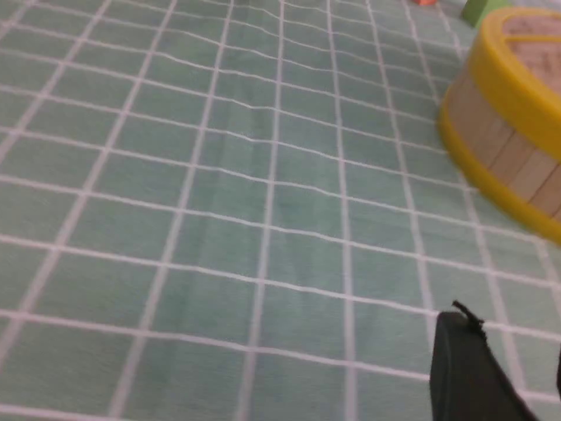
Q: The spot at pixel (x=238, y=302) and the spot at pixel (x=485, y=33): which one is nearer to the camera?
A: spot at pixel (x=238, y=302)
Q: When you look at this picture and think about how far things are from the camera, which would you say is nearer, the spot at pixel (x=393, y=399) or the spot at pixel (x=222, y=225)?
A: spot at pixel (x=393, y=399)
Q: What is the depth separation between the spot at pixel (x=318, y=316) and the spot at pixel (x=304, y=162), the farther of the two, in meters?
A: 0.09
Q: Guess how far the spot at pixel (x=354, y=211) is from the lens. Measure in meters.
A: 0.32
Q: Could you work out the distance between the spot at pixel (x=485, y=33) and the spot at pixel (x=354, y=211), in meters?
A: 0.17
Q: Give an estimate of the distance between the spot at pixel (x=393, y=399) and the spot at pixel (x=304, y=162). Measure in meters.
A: 0.16
